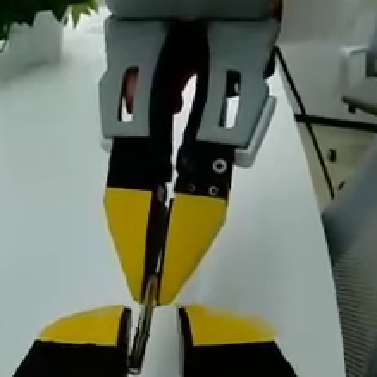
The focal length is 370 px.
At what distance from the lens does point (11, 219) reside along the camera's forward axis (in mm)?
315

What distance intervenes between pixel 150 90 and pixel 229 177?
51 millimetres

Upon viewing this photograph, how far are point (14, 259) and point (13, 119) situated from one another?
0.307m

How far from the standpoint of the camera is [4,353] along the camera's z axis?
20.1 centimetres

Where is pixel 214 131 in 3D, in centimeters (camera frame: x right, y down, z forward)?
(1.1, -2.3, 14.5)

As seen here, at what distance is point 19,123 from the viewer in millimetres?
494

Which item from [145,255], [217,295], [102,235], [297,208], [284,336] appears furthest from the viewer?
[297,208]

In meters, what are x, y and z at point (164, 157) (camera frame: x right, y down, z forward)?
(-0.010, -0.013, 0.153)

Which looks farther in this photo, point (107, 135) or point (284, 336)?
point (284, 336)

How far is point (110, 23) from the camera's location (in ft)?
0.522

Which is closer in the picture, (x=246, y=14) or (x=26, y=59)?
(x=246, y=14)

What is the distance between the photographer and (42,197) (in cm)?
34.8

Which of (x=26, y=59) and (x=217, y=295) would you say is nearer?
(x=217, y=295)

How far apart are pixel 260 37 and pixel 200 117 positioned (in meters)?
0.046

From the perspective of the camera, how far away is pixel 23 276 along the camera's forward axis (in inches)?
10.26

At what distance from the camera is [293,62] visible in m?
2.254

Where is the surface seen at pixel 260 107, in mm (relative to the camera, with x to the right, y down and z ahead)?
(30, -33, 146)

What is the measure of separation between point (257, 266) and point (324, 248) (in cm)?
6.7

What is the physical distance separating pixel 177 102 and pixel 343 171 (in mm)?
1886

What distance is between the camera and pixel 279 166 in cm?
42.0

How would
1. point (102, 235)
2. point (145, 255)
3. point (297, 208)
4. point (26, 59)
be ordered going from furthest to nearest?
point (26, 59)
point (297, 208)
point (102, 235)
point (145, 255)

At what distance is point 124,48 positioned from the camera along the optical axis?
157mm

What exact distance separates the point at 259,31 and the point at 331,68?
237.5 centimetres
